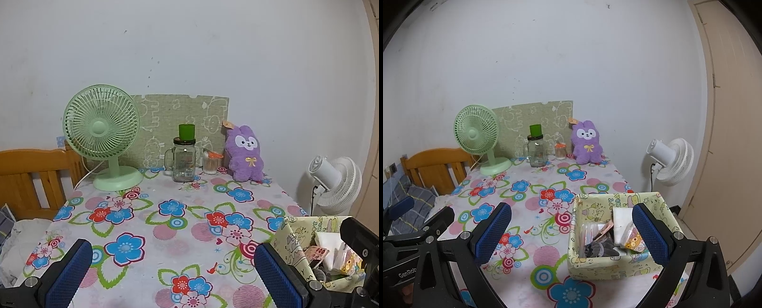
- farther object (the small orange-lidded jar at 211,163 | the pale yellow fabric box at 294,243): the small orange-lidded jar
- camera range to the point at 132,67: 643 millimetres
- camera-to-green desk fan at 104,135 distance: 474 millimetres
